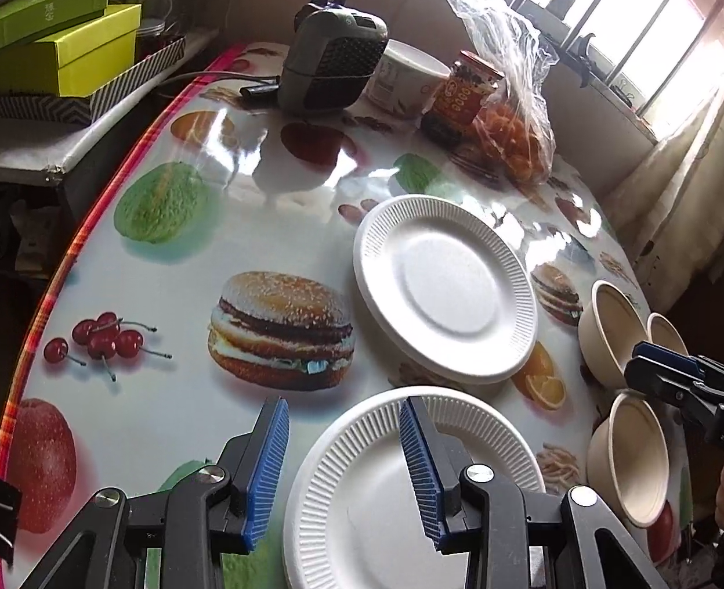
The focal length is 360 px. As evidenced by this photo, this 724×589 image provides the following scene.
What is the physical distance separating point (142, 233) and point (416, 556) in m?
0.284

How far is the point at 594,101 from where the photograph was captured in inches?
23.31

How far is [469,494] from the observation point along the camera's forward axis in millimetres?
71

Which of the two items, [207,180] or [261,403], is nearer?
[261,403]

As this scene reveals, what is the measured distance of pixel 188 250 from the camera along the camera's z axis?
228 millimetres

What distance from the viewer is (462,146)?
48.3 cm

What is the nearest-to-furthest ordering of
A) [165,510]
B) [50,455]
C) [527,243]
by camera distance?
[165,510] → [50,455] → [527,243]

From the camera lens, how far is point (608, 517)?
54 millimetres

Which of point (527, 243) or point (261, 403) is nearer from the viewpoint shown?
point (261, 403)

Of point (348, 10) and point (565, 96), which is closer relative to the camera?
point (348, 10)

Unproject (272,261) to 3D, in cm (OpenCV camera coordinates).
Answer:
(-6.4, -2.4, 24.9)

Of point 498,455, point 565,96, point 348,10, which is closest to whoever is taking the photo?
point 498,455

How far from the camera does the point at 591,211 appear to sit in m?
0.560

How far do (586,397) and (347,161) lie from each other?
1.122 feet

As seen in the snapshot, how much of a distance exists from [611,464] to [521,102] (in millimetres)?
487

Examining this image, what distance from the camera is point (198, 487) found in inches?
2.59

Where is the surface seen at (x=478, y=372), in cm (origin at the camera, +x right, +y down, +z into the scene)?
(8.5, 5.5, 24.3)

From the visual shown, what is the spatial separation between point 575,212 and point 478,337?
0.424 metres

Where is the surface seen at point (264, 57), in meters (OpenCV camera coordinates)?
(-0.140, -0.362, 0.441)

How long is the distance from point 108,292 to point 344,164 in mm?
249

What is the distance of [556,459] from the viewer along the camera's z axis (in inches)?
9.60

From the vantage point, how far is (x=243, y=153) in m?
0.303

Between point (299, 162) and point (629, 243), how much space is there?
87.5 cm
